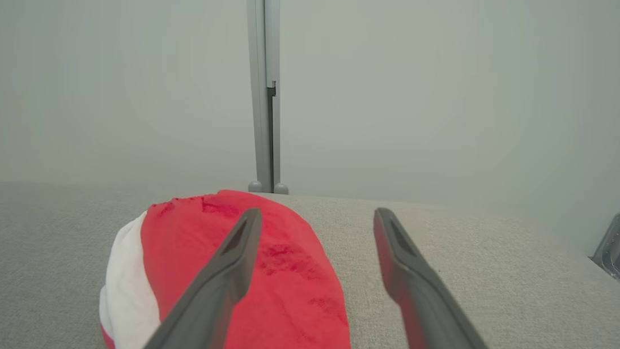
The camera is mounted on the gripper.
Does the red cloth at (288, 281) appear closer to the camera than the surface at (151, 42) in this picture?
Yes
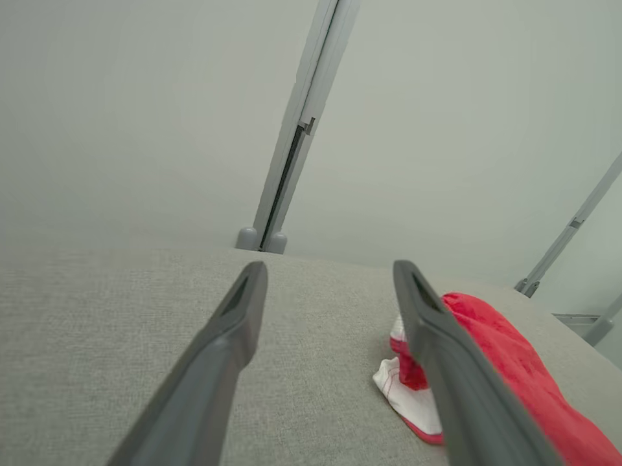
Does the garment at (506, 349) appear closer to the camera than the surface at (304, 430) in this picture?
No
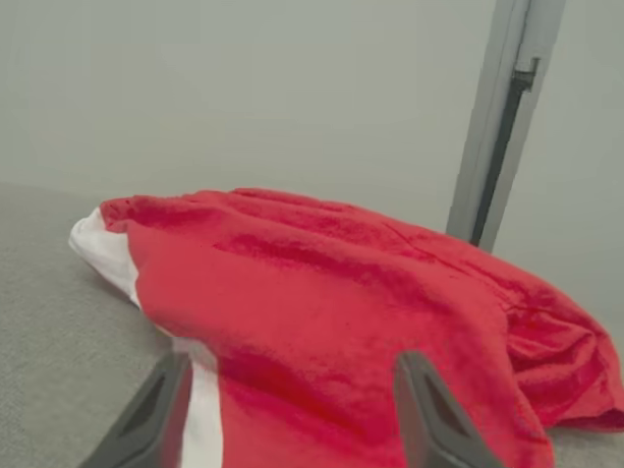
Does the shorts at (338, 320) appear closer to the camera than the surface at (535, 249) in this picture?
Yes
